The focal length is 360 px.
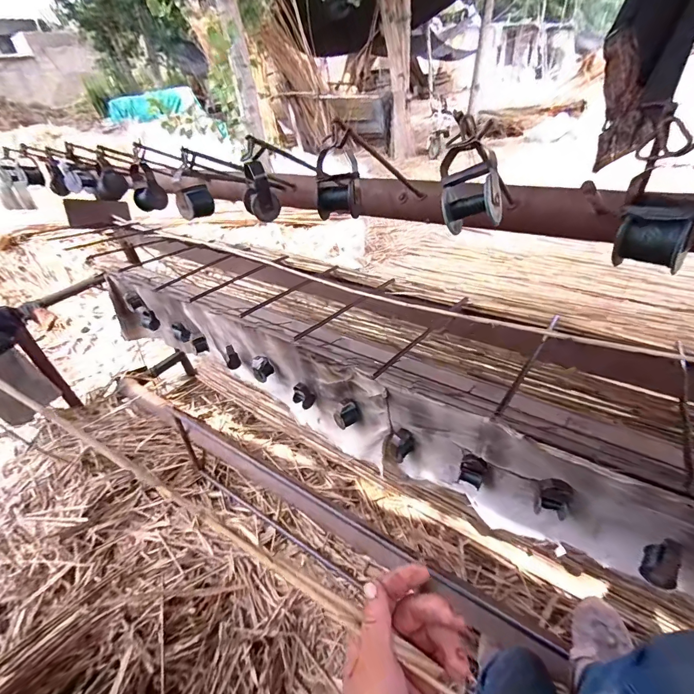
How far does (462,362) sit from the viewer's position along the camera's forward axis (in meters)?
0.91

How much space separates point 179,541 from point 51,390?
0.76m

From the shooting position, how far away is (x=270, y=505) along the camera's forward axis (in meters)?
1.33

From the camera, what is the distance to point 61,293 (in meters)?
1.34

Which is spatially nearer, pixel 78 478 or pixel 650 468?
pixel 650 468

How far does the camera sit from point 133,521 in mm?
1248

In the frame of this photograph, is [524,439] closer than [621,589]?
Yes

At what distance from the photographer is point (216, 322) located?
1.16 m

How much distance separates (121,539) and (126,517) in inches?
2.78

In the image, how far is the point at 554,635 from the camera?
889 mm

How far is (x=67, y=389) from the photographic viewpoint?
1.47 m

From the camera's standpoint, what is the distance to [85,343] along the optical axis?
2.27 m

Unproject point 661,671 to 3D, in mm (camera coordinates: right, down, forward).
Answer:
(294, 303, 339)

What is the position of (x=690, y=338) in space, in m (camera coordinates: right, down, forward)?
(1.886, -0.049, 1.994)

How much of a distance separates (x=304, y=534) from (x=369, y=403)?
645mm

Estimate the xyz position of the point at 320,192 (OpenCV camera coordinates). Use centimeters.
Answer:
(-3.2, -18.7, 43.8)

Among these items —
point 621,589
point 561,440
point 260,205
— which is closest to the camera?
point 260,205

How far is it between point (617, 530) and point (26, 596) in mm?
1520

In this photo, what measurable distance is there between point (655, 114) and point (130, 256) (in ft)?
8.23

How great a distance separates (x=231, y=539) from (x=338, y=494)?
38.4cm

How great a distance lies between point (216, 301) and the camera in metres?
1.05

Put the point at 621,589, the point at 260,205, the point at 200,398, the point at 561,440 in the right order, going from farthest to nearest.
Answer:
1. the point at 200,398
2. the point at 621,589
3. the point at 561,440
4. the point at 260,205

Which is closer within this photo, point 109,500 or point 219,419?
point 109,500
